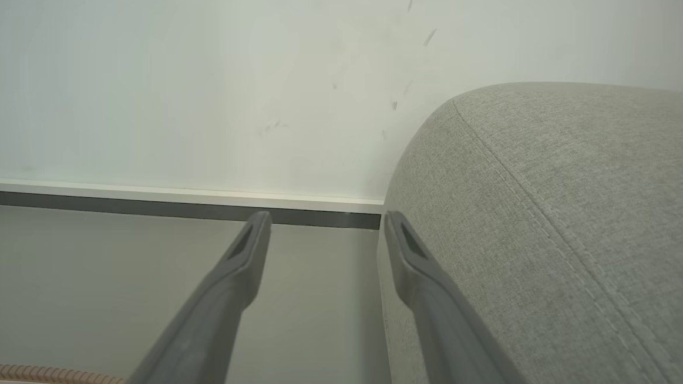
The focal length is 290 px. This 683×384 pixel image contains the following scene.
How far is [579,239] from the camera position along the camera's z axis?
120 mm

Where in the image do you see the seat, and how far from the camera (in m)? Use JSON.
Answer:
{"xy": [548, 232], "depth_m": 0.130}

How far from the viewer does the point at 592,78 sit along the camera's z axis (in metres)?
0.395

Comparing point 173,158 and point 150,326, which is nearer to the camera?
point 150,326

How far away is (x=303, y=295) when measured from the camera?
44.2 centimetres

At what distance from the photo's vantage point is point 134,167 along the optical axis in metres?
0.499

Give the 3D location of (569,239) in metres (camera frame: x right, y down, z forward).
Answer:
(0.101, 0.021, 0.122)

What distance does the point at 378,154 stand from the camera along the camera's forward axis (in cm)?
47.3

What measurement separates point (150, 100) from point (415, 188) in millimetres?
423

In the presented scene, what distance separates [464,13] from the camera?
1.187 feet

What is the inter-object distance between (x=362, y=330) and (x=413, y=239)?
360mm

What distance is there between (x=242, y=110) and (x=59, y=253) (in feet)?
1.357

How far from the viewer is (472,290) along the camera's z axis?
0.481 feet

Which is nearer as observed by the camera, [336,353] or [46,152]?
[336,353]

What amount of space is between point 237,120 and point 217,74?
69 mm

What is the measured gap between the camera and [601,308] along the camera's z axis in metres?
0.099

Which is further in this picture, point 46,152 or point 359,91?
point 46,152

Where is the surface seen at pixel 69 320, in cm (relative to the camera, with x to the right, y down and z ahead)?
(-39.4, 18.5, 37.3)
